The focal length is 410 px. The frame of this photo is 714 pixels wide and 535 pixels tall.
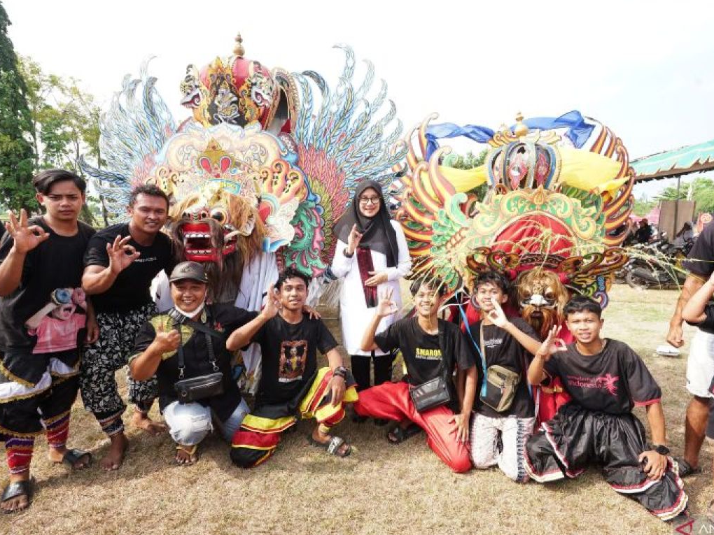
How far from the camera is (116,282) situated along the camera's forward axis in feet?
8.65

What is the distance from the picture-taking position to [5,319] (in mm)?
2288

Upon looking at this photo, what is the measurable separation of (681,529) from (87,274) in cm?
343

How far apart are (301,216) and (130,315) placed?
1.50m

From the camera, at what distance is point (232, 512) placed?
2.26 metres

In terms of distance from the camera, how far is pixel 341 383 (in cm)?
279

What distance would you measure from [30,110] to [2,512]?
20.2m

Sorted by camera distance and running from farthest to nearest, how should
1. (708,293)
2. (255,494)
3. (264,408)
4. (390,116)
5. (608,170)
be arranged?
(390,116) → (608,170) → (264,408) → (255,494) → (708,293)

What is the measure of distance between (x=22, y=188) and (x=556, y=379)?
20115 mm

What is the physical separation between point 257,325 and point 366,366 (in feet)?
3.76

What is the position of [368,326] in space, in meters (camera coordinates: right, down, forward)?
(0.08, 0.40, 2.83)

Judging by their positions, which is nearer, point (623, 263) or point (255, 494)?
point (255, 494)

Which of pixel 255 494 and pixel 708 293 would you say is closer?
pixel 708 293

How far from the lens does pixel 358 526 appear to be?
2.15 meters

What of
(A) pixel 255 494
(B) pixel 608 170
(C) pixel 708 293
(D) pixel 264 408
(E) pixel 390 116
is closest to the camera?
(C) pixel 708 293

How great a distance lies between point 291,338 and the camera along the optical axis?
2845 millimetres

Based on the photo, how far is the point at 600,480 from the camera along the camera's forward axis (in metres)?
2.44

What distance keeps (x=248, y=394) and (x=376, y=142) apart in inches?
104

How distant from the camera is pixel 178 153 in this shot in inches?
134

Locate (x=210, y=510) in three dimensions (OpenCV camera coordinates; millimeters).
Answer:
(-790, 1317, 2279)

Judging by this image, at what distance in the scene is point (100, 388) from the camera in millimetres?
2636

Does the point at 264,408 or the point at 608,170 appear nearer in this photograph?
the point at 264,408

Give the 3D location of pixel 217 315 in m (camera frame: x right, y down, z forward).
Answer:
(-0.91, 0.32, 2.76)
